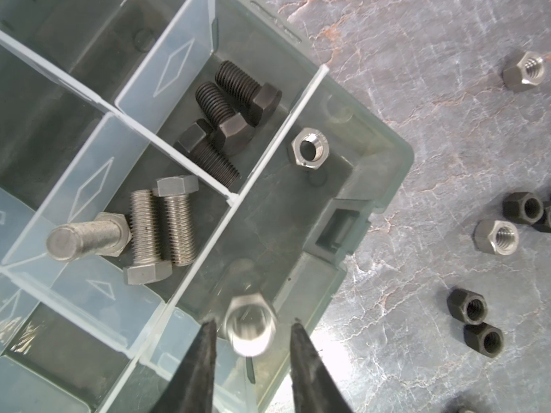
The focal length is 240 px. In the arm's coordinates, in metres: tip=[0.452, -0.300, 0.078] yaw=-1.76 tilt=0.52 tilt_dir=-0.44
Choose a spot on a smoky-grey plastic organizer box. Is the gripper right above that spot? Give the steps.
Smoky-grey plastic organizer box: at (279, 228)
Where the gripper would land: (247, 322)
Error right in the picture ≈ 0.029 m
Error up in the picture ≈ 0.034 m
Picture right, in the arm's axes = (cos(yaw), sin(yaw)) = (cos(-1.76), sin(-1.76)) = (-0.188, -0.982)
Picture up, in the arm's axes = (-sin(yaw), cos(yaw)) = (0.982, -0.188)
Move = error right · picture right + error up · picture up = 0.029 · (-0.188, -0.982) + 0.034 · (0.982, -0.188) = (0.028, -0.035) m
New position = tip + move = (0.452, -0.300) + (0.028, -0.035) = (0.480, -0.335) m
Length of the move = √(0.028² + (-0.035)²) = 0.045 m
Lined up (within 0.02 m)? 0.045 ≥ 0.02, so no
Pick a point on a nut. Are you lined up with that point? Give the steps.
Nut: at (496, 234)
Where the gripper would land: (247, 322)
Error right in the picture ≈ 0.197 m
Error up in the picture ≈ 0.029 m
Picture right, in the arm's axes = (cos(yaw), sin(yaw)) = (cos(-1.76), sin(-1.76)) = (-0.188, -0.982)
Picture up, in the arm's axes = (-sin(yaw), cos(yaw)) = (0.982, -0.188)
Move = error right · picture right + error up · picture up = 0.197 · (-0.188, -0.982) + 0.029 · (0.982, -0.188) = (-0.009, -0.199) m
New position = tip + move = (0.452, -0.300) + (-0.009, -0.199) = (0.443, -0.499) m
Length of the move = √((-0.009)² + (-0.199)²) = 0.199 m
Lined up (within 0.02 m)? 0.199 ≥ 0.02, so no
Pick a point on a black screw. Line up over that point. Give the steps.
Black screw: at (235, 133)
Where the gripper would land: (247, 322)
Error right in the picture ≈ -0.004 m
Error up in the picture ≈ 0.086 m
Picture right, in the arm's axes = (cos(yaw), sin(yaw)) = (cos(-1.76), sin(-1.76)) = (-0.188, -0.982)
Picture up, in the arm's axes = (-sin(yaw), cos(yaw)) = (0.982, -0.188)
Move = error right · picture right + error up · picture up = -0.004 · (-0.188, -0.982) + 0.086 · (0.982, -0.188) = (0.085, -0.012) m
New position = tip + move = (0.452, -0.300) + (0.085, -0.012) = (0.537, -0.312) m
Length of the move = √(0.085² + (-0.012)²) = 0.086 m
Lined up to begin with (within 0.02 m)? 0.086 ≥ 0.02, so no
